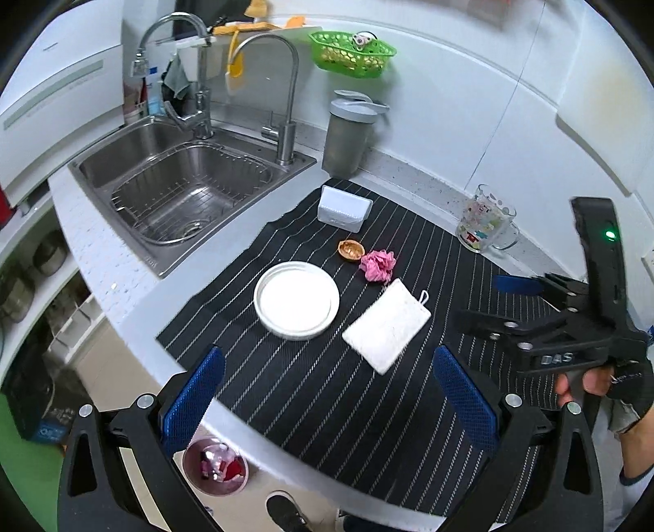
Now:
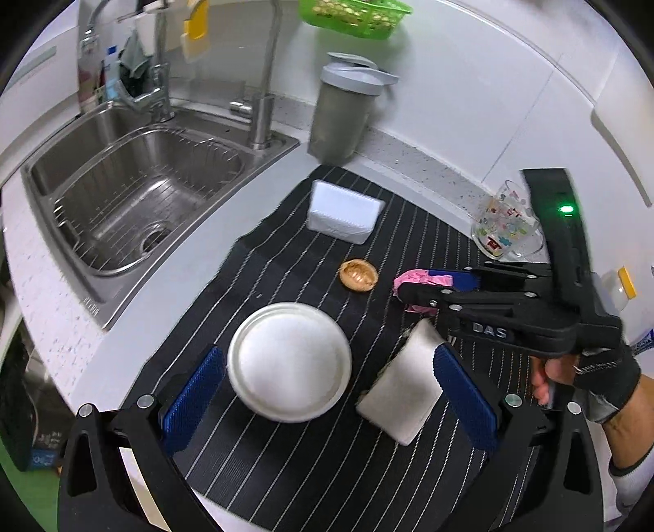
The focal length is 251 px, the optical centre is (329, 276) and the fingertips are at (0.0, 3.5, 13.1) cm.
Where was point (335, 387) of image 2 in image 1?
[327, 318]
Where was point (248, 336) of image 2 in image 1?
[268, 282]
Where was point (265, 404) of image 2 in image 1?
[276, 324]
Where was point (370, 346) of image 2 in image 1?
[357, 297]
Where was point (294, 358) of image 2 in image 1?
[300, 298]
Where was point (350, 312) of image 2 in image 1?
[343, 273]
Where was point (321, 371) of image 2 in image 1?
[318, 307]
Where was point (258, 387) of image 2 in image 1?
[272, 315]
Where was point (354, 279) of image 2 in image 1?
[348, 253]
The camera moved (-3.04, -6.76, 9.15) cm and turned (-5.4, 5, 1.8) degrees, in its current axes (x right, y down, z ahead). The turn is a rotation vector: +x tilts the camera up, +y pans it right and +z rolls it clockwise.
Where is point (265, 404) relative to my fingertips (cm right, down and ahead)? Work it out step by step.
In image 1: (276, 324)
Lens distortion: too large to triangulate
Depth ≈ 16.8 cm
Right of the camera ≈ -4.8 cm
Down from the camera ≈ 9.7 cm
From the fingertips = (right, down, depth) - fingertips = (-4.8, 9.7, 16.8) - (0.0, 3.5, 13.1) = (-4.8, 6.2, 3.7) cm
Would closing now pinch that exact spot? no
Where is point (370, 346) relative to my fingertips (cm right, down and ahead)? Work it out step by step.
In image 1: (357, 297)
Lens distortion: small
Without the rotation = (357, 297) rotated by (5.4, -5, -1.8) degrees = (335, 273)
Disparity in y = 273 - 346 = -73 px
Pixels from centre = 273 - 276 = -3 px
Depth = (focal length × move down - pixels from centre × move ahead) / disparity = (251 × (-6.76) - (-3) × 9.15) / (-73) = (-1696.76 - (-27.45)) / (-73) = -1669.31 / (-73) = 22.9 cm
Right of the camera ≈ 3.9 cm
Down from the camera ≈ 6.6 cm
From the fingertips = (right, down, depth) - fingertips = (3.9, 6.6, 22.9) - (0.0, 3.5, 13.1) = (3.9, 3.1, 9.8) cm
Would closing now pinch that exact spot? no
